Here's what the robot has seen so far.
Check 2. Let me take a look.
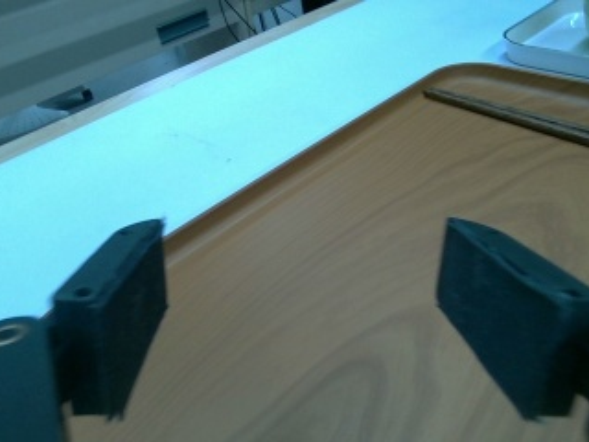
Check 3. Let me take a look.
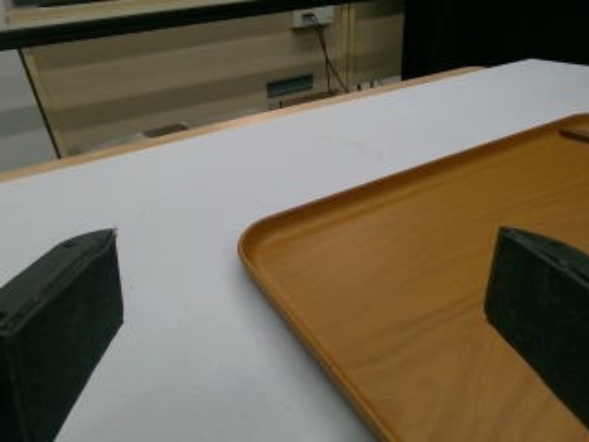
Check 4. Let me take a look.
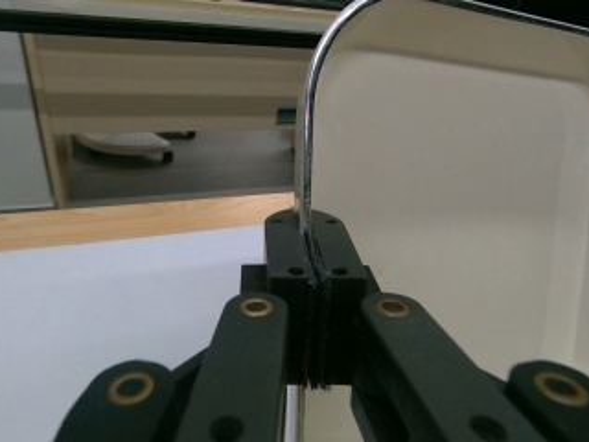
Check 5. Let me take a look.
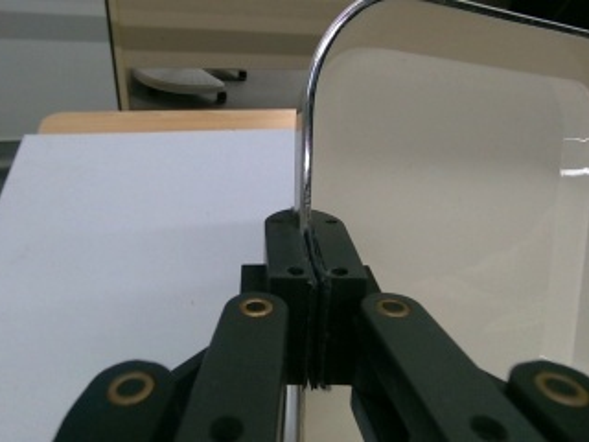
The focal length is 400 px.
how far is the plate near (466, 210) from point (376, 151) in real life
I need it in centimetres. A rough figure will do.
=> 5
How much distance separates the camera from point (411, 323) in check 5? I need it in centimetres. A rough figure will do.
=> 7
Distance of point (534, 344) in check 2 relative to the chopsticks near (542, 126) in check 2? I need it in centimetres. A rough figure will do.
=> 25
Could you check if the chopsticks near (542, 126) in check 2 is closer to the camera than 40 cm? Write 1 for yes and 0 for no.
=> 1
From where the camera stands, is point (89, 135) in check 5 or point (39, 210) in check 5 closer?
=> point (39, 210) in check 5
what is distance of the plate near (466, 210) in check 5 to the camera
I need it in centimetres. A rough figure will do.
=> 18
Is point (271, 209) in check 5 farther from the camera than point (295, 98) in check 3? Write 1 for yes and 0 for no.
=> 0
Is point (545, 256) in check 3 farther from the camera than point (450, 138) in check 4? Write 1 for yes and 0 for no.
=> 0
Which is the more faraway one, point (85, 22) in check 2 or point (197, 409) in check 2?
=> point (85, 22) in check 2
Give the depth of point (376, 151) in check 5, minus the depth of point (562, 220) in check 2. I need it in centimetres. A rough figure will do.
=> -4
